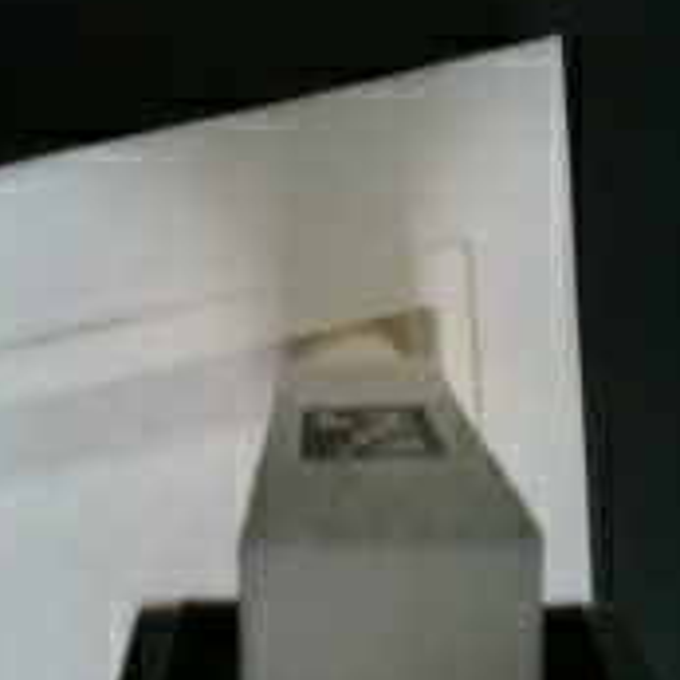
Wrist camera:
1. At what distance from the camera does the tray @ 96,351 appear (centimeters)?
12.7 cm
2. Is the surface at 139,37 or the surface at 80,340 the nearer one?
The surface at 80,340
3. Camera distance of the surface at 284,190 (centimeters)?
12.3 cm
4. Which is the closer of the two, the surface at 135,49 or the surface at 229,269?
The surface at 229,269
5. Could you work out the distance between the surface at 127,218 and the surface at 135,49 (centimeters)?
3.5 cm
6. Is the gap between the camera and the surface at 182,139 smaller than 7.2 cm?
No
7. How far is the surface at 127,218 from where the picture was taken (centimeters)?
12.4 cm
